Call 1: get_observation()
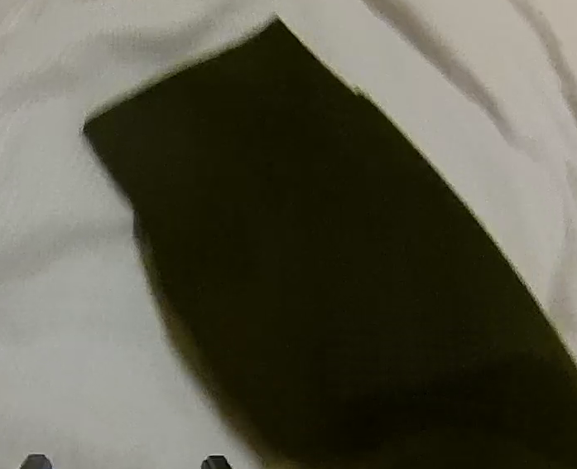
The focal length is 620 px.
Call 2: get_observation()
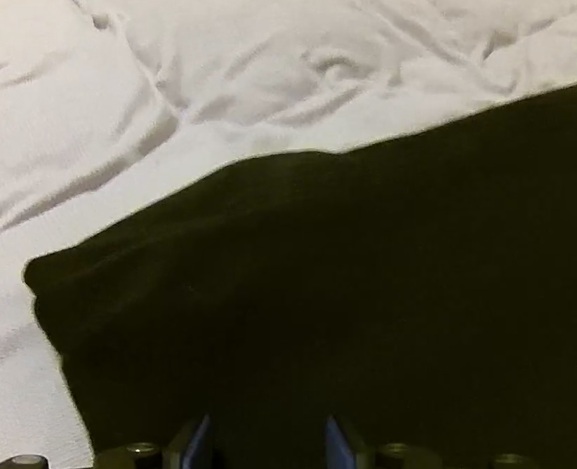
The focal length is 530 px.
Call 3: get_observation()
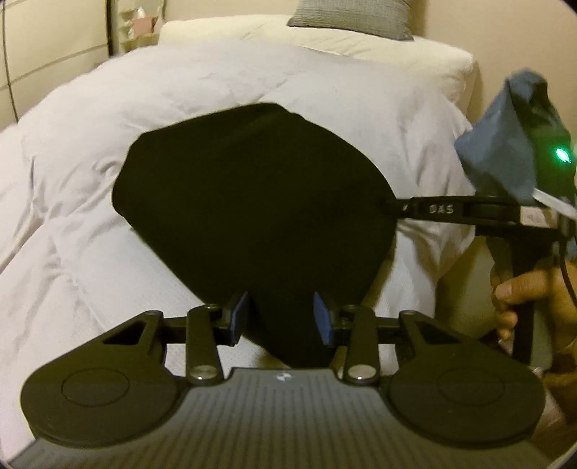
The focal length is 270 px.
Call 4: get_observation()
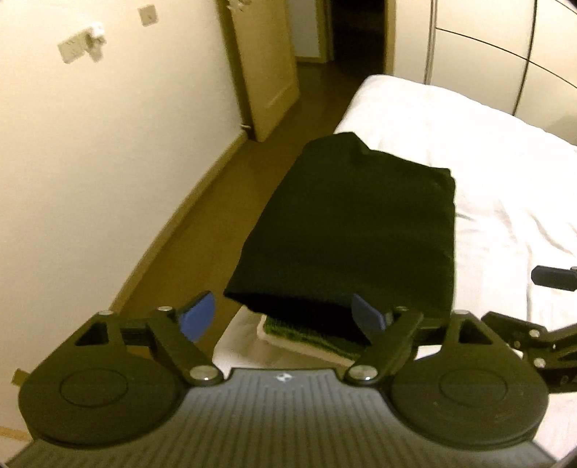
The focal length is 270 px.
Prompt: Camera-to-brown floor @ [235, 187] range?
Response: Approximately 146.4 cm

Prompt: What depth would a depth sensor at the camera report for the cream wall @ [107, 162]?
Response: Approximately 81.9 cm

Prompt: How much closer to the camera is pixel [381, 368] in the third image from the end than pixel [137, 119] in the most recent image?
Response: 69.4 cm

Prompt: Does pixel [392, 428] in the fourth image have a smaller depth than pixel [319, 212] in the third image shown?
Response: Yep

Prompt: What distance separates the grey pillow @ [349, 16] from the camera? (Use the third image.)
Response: Approximately 56.9 cm

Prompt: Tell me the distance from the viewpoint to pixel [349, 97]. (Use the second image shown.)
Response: Approximately 40.1 cm

